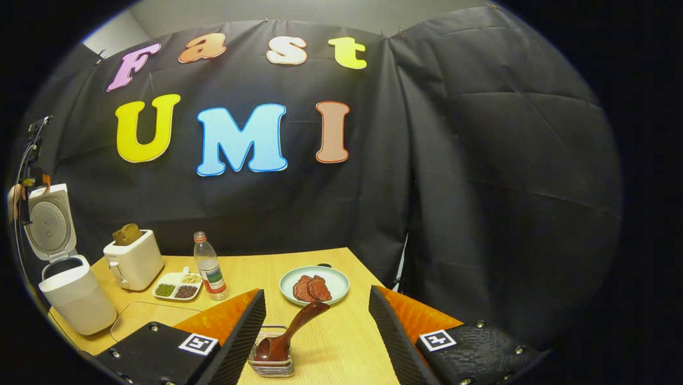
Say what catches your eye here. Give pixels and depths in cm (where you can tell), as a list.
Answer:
- spoon [290, 332]: 23.3 cm
- plate [338, 285]: 55.0 cm
- cooker [72, 293]
- bottle [210, 275]: 40.5 cm
- holder [273, 367]
- tabletop [320, 367]

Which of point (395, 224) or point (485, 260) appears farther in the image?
point (395, 224)

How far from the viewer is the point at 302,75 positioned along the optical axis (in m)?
0.77

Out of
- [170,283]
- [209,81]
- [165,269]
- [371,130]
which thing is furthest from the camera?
[371,130]

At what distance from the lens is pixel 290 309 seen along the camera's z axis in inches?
17.07

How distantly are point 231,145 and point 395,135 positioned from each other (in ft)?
2.26

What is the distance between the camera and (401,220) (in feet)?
2.99

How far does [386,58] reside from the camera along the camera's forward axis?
87.7cm

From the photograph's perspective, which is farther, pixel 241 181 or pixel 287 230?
pixel 287 230

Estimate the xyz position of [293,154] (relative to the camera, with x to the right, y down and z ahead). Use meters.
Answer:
(-0.189, -0.172, 0.801)

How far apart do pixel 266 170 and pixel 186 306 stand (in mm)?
615

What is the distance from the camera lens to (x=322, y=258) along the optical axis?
744 mm

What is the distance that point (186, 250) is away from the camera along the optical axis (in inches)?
25.77

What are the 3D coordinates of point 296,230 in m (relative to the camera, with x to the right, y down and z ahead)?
(-0.186, 0.180, 0.848)

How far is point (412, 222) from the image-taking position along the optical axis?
0.89m

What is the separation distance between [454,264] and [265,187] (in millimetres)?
828

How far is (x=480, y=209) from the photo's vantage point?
629mm

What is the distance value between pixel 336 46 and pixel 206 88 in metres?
0.66
